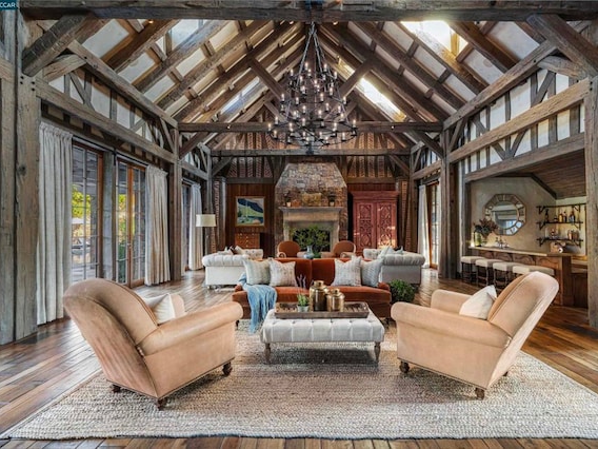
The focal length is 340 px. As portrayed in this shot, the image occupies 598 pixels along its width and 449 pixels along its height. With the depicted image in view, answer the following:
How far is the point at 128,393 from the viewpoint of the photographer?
2.63m

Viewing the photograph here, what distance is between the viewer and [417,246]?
38.3 ft

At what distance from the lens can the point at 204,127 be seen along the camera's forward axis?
28.1 feet

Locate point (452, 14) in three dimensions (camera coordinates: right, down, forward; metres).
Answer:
(1.76, -2.41, 3.80)

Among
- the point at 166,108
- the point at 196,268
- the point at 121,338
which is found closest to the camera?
the point at 121,338

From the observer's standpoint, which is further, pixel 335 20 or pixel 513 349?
pixel 335 20

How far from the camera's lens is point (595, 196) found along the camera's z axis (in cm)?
382

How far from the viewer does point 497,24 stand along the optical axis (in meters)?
4.97

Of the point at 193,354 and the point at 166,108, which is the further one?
the point at 166,108

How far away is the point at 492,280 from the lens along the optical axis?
6.75 m

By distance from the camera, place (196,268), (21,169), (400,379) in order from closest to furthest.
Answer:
(400,379), (21,169), (196,268)

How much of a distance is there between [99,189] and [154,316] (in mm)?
4666

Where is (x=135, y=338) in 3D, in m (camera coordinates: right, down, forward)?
(-1.04, 0.73, 2.21)

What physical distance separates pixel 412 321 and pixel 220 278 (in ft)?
16.1

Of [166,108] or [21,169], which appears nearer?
[21,169]

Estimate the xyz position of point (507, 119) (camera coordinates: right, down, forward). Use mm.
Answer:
(3816, -1909, 5982)

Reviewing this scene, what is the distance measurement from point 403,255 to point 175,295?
4.97 meters

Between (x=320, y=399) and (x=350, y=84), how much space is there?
25.3ft

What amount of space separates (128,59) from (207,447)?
5.67 metres

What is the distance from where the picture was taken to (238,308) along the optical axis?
2972 mm

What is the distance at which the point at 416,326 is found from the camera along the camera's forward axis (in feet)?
8.83

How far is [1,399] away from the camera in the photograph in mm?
2543

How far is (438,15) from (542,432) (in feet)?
13.6
